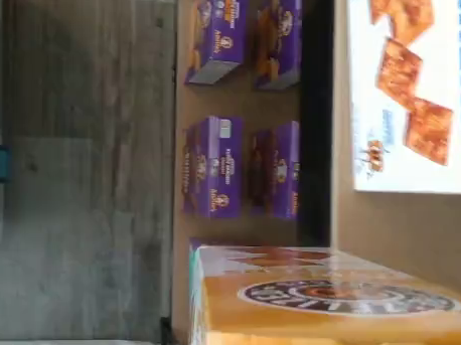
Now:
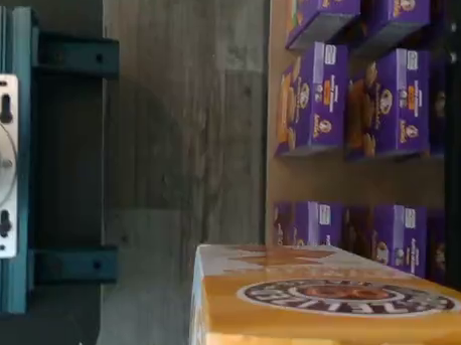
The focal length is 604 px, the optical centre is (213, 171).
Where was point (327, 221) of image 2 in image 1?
[228, 135]
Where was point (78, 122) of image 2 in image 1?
out of view
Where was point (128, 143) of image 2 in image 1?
[36, 70]
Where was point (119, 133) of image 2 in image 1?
[26, 59]
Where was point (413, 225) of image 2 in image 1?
hidden
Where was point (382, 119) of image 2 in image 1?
[283, 40]
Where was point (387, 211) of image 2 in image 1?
[285, 129]
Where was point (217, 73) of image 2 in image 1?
[129, 3]
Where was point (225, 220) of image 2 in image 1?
[137, 150]
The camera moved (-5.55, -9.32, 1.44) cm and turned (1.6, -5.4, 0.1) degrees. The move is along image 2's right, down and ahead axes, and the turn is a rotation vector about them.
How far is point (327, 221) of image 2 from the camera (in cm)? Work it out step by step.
Match in image 1: (228, 135)
Lens distortion: small
With the camera's turn undone = (228, 135) rotated by (-1.6, 5.4, -0.1) degrees = (285, 152)
Shift in y = 152 - 221 = -69 px
Pixels from centre = 152 - 171 = -19 px
Depth = (focal length * move down - pixels from centre * move ahead) / shift = (604 * (-9.32) - (-19) * 1.44) / (-69) = (-5629.28 - (-27.36)) / (-69) = -5601.92 / (-69) = 81.2 cm
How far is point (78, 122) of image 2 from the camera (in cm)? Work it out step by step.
Match in image 1: out of view, so can't triangulate
Depth ~ 71.9 cm
